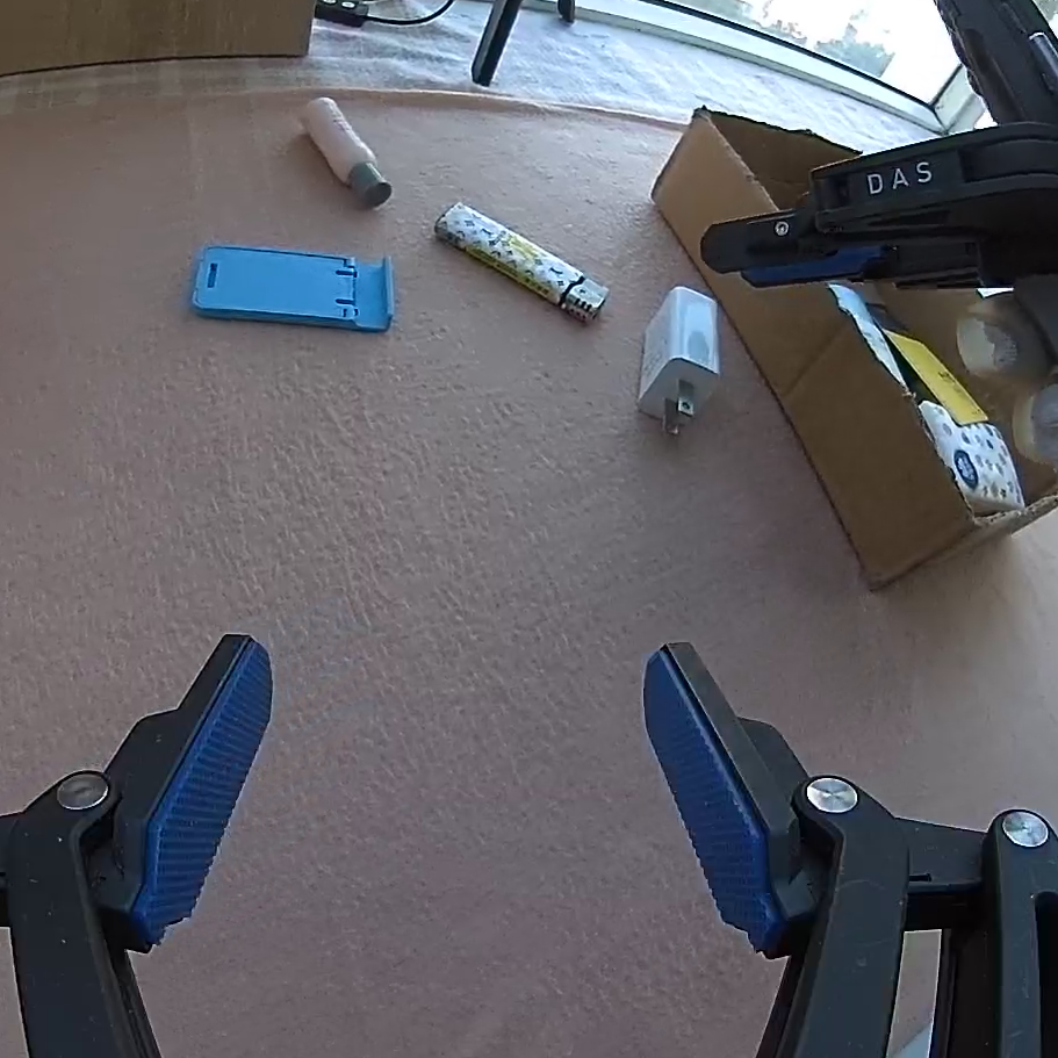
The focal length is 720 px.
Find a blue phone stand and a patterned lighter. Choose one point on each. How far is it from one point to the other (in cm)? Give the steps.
Blue phone stand: pixel (290, 285), depth ≈ 26.9 cm
Patterned lighter: pixel (523, 263), depth ≈ 30.6 cm
Difference in the image plane ≈ 9.6 cm
Depth difference = 30.6 - 26.9 = 3.7 cm
Distance = sqrt(difference in the image plane^2 + depth difference^2) = sqrt(9.6^2 + 3.7^2) = 10.3 cm
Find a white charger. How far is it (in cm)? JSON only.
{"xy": [677, 353], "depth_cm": 26.6}
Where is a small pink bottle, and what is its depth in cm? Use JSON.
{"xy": [344, 149], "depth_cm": 30.9}
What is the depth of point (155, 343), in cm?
24.3
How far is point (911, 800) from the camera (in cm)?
22.2
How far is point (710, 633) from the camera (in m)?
0.24
